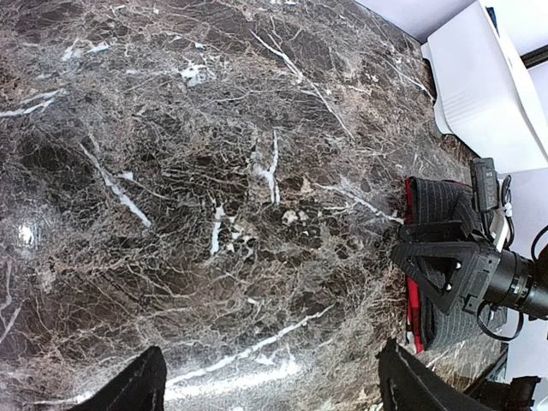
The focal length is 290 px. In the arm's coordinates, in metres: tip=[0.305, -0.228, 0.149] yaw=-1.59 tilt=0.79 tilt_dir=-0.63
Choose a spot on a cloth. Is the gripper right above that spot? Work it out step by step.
Cloth: pixel (434, 201)
Going straight down, the gripper lands at: (184, 310)
Offset right in the picture ≈ 0.300 m
Offset up in the picture ≈ 0.104 m
Picture right, in the arm's axes = (cos(yaw), sin(yaw)) = (cos(-1.59), sin(-1.59)) = (-0.019, -1.000)
Picture up, in the arm's axes = (-sin(yaw), cos(yaw)) = (1.000, -0.019)
Move = offset right × picture right + offset up × picture up = 0.300 × (-0.019, -1.000) + 0.104 × (1.000, -0.019) = (0.098, -0.302) m
Target = tip + move = (0.305, -0.228) + (0.098, -0.302) = (0.403, -0.530) m
Length of the move = √(0.098² + (-0.302)²) = 0.318 m
Lined up (within 0.02 m)? 0.318 ≥ 0.02, so no
